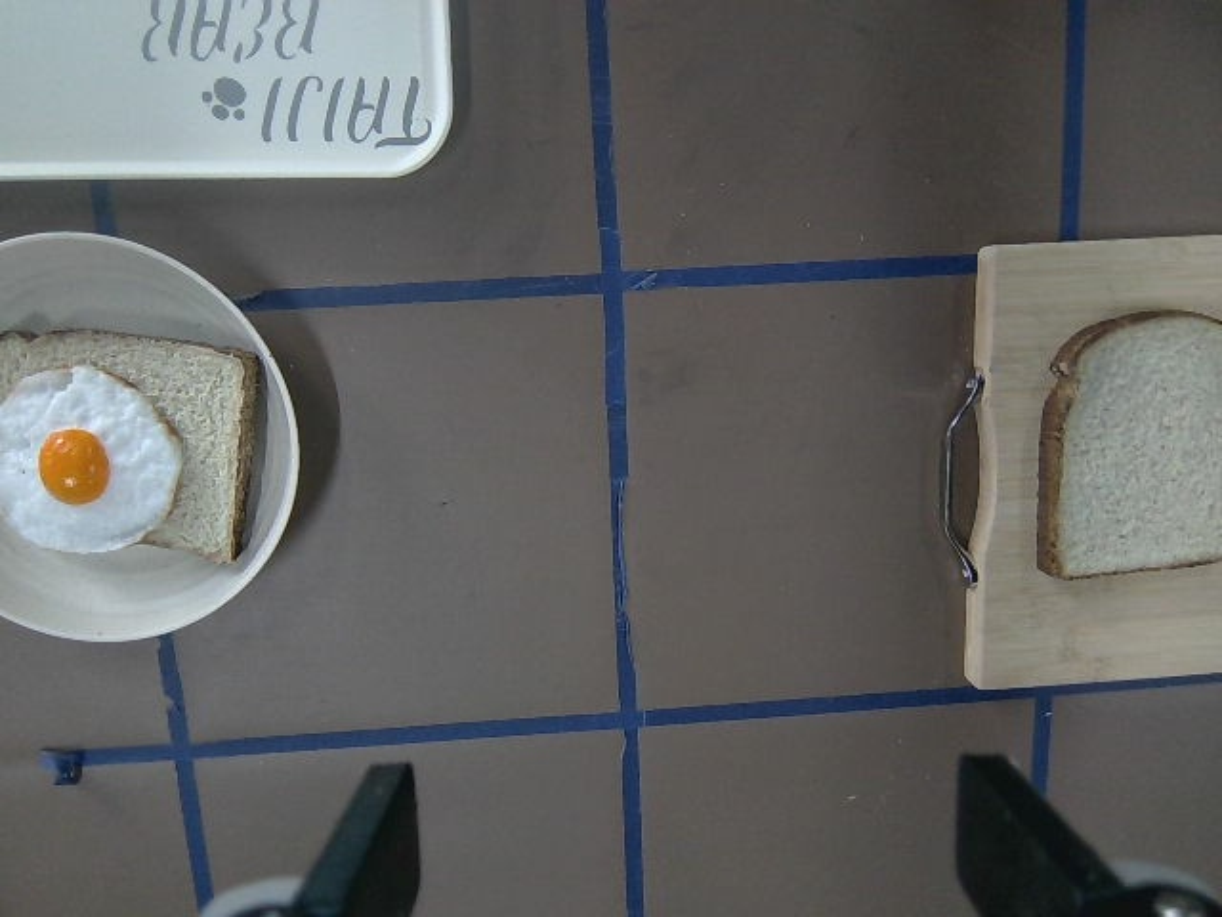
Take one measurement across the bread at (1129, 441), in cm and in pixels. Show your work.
Actual span ≈ 13.2 cm
Edge pixels: (1129, 316), (1129, 570)
Span in pixels = 570 − 316 = 254 px
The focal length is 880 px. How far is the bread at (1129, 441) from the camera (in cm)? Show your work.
Depth = focal length × actual span / span in pixels = 880 × 13.2 / 254 = 45.7 cm
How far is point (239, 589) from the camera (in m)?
0.441
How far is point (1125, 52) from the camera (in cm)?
44.0
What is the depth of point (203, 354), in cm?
42.2
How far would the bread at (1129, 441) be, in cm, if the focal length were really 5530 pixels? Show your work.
Depth = focal length × actual span / span in pixels = 5530 × 13.2 / 254 = 287.4 cm
